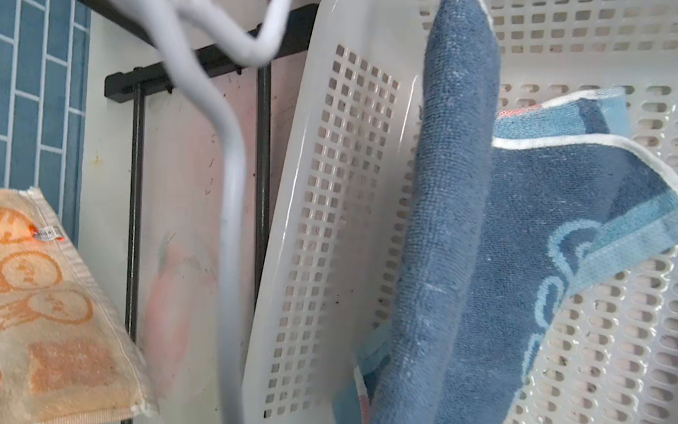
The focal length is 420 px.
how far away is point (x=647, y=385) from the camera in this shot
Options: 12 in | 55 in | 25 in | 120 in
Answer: 12 in
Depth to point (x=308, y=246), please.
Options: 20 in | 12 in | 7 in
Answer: 12 in
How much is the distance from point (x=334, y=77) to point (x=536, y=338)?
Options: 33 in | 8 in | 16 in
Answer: 8 in
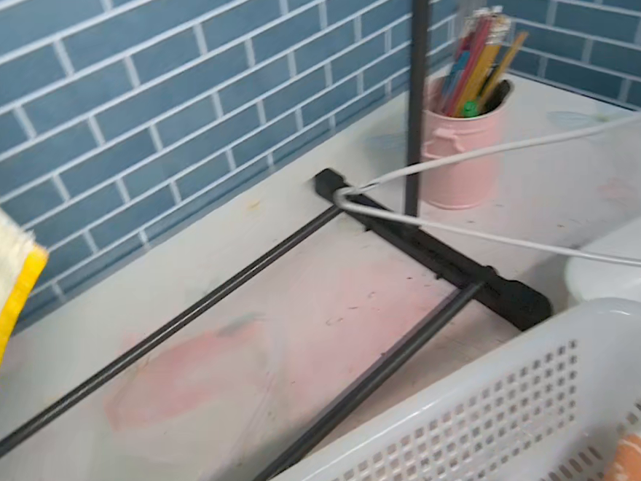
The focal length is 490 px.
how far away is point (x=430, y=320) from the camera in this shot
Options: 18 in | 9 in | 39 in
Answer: 18 in
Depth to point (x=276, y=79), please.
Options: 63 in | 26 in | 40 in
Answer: 26 in
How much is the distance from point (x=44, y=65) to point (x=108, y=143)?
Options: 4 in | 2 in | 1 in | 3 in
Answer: 4 in
